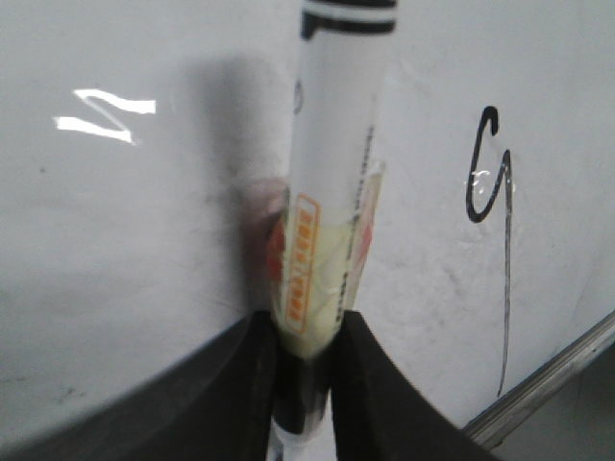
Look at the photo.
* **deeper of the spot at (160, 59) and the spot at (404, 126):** The spot at (404, 126)
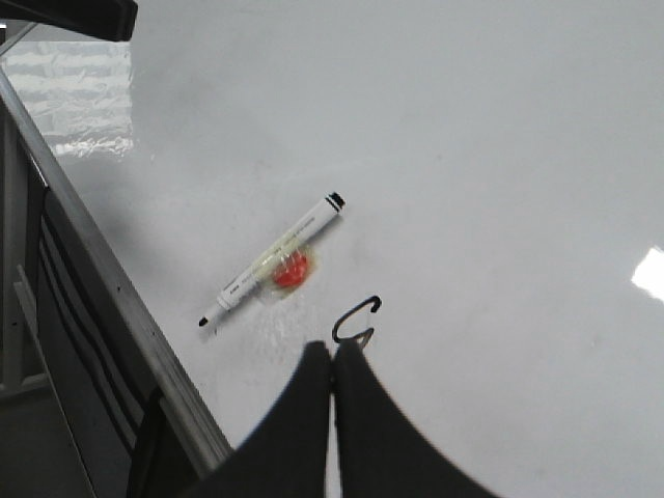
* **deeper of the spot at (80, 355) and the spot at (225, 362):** The spot at (80, 355)
